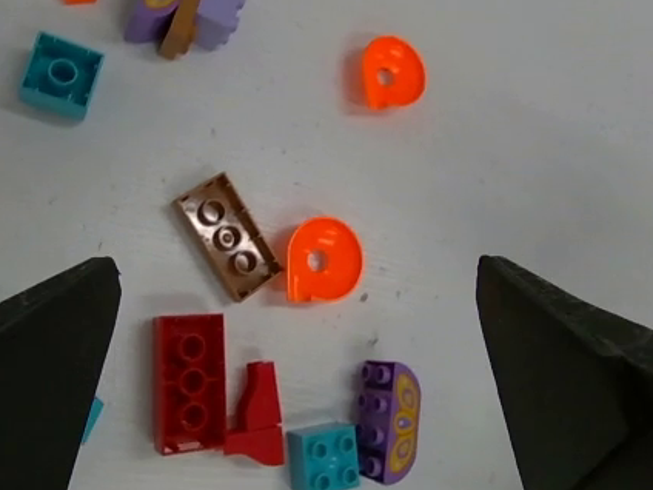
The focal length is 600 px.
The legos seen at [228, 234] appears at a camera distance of 0.32 m.
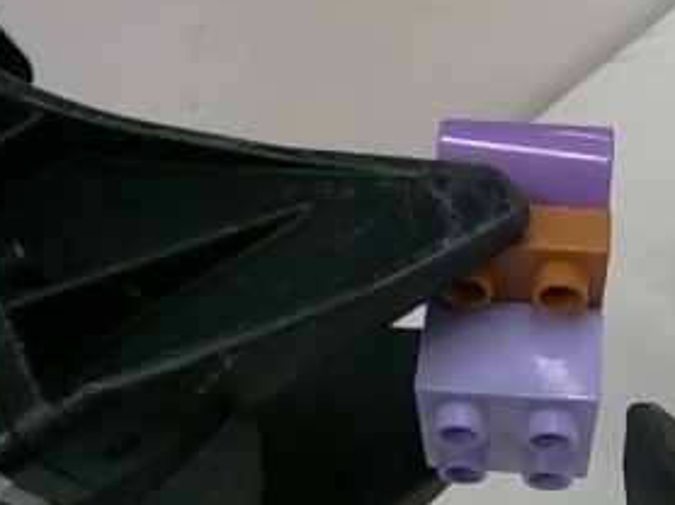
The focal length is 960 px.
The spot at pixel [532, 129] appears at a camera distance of 0.17 m.
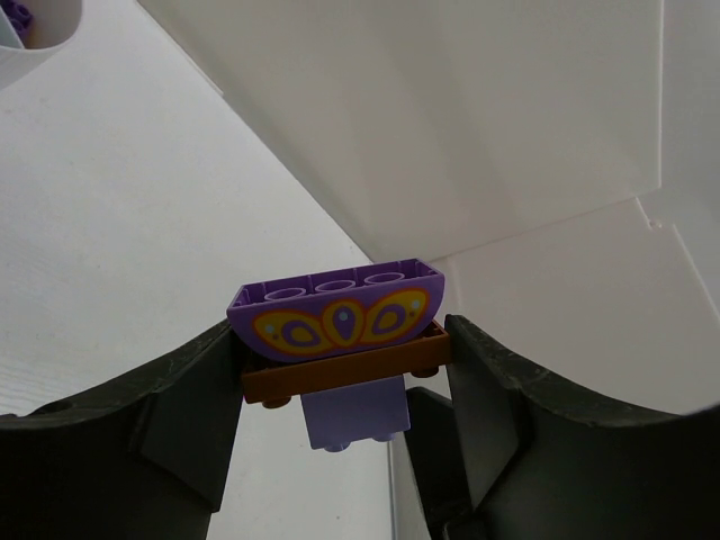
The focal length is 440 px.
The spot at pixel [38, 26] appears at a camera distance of 0.29 m.
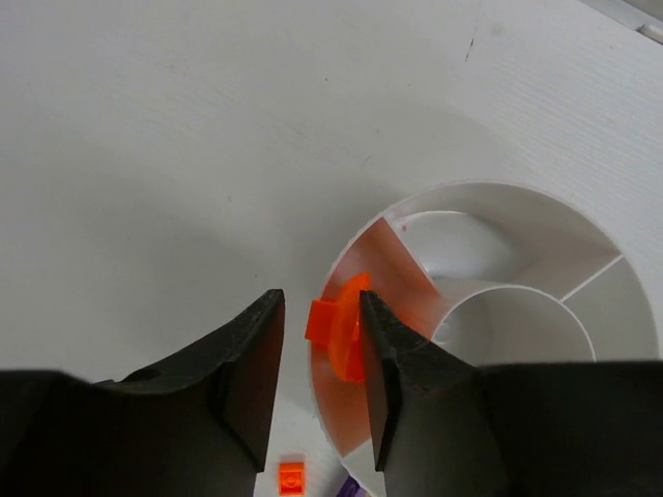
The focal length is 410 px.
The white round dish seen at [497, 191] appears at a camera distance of 0.18 m.
